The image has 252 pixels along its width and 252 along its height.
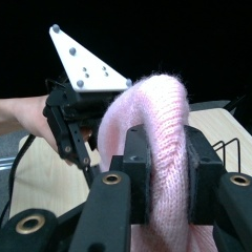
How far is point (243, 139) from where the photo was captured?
0.606 meters

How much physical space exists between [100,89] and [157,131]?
0.441 feet

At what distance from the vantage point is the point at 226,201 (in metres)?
0.063

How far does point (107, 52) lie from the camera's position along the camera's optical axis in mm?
1144

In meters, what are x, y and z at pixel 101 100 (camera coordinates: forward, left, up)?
(0.235, 0.025, 0.026)

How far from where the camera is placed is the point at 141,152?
0.269ft

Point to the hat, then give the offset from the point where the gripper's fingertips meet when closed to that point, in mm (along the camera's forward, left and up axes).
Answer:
[164,120], offset (-21, 0, 9)

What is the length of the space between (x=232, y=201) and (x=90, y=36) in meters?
1.123

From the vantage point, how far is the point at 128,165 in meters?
0.076

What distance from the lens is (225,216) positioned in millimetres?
66

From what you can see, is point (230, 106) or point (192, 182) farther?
point (230, 106)

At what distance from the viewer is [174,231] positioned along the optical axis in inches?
3.17

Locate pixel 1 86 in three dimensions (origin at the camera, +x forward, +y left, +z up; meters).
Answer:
(1.120, 0.592, 0.188)

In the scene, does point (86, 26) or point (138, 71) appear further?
point (138, 71)

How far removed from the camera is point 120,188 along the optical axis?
0.218 feet

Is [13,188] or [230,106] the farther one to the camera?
[230,106]

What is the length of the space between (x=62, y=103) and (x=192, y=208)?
198mm
